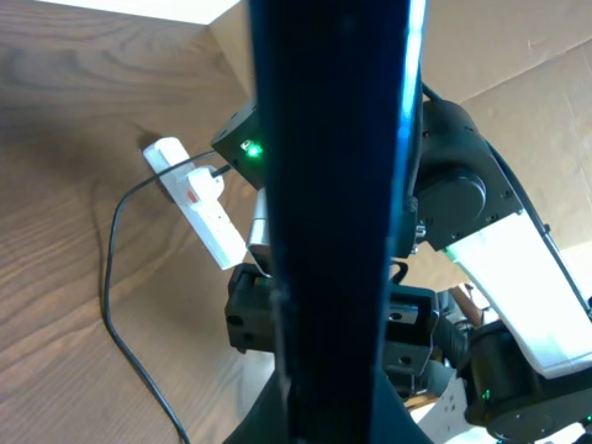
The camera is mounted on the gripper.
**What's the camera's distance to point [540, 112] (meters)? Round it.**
0.74

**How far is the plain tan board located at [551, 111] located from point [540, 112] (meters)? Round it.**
0.02

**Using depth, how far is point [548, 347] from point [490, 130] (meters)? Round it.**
0.61

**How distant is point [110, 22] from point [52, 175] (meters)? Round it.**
0.31

